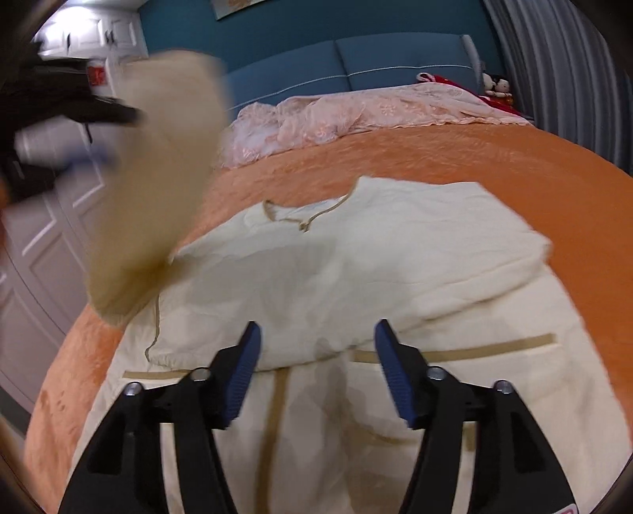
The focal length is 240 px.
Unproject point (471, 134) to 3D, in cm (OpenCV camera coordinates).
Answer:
(56.5, -47.9, 67.1)

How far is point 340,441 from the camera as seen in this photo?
0.117 meters

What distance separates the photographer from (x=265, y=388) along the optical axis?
0.164m

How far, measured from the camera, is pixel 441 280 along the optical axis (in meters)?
0.187

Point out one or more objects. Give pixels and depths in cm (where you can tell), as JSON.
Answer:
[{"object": "small plush toy", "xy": [498, 84]}, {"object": "cream garment", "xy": [356, 253], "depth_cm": 25.7}, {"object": "crumpled pink lace blanket", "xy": [356, 110]}, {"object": "blue headboard", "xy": [356, 63], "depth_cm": 113.1}, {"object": "grey curtain", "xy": [561, 59]}]

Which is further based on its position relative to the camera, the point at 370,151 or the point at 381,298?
the point at 370,151

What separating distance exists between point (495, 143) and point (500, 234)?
634 mm

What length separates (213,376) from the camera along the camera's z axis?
0.242ft

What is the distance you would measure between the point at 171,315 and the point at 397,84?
1.610 m

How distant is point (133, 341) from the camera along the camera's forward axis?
0.236m

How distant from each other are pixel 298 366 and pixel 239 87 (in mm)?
1729

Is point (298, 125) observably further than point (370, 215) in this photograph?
Yes

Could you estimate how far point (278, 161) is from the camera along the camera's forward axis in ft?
2.940

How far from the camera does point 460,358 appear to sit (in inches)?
5.26

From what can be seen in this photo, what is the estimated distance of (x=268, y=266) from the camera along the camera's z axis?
29.2 cm

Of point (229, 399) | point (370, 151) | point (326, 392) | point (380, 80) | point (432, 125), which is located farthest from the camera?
point (380, 80)

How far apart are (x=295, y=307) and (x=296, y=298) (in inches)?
0.47

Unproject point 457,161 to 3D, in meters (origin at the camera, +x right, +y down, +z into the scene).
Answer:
(0.327, -0.241, 0.466)
